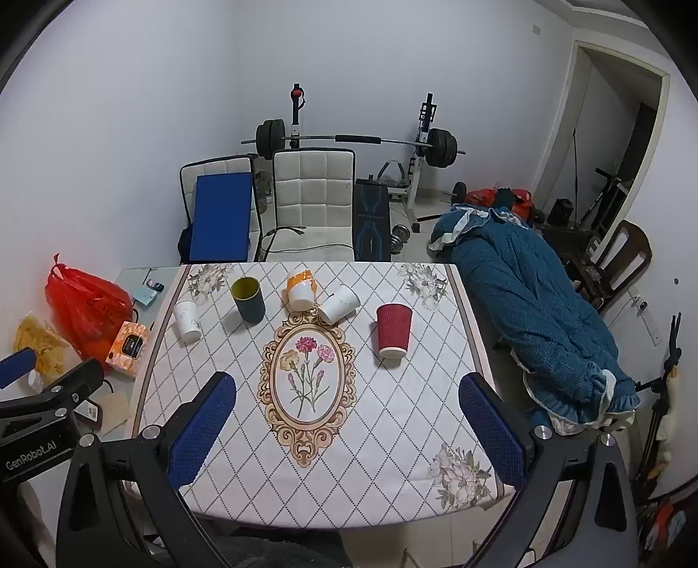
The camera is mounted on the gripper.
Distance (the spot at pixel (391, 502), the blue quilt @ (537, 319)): 1.1 metres.
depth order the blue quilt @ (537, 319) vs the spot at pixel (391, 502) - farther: The blue quilt @ (537, 319).
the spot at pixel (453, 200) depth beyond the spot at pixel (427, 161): 0.5 metres.
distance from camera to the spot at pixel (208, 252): 1.1 metres.
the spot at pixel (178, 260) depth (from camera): 1.2 metres.
